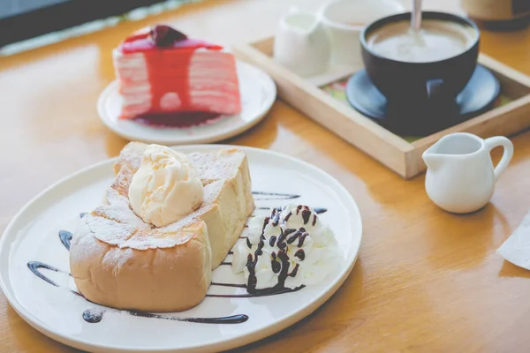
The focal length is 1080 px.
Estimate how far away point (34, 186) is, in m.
0.93
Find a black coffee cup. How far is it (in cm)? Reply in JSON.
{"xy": [420, 73], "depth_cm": 90.5}
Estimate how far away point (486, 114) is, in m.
0.92
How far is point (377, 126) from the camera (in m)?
0.92
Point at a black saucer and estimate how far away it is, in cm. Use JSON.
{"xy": [432, 116], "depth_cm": 93.6}
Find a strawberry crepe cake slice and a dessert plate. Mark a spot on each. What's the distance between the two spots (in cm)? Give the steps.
Strawberry crepe cake slice: at (175, 78), depth ≈ 97.3 cm
Dessert plate: at (203, 133), depth ≈ 96.0 cm
Difference across the image ≈ 5.7 cm
Depth difference = 97.3 - 96.0 = 1.3 cm
Straight-line distance = √(difference across the image² + depth difference²) = √(5.7² + 1.3²) = 5.8 cm
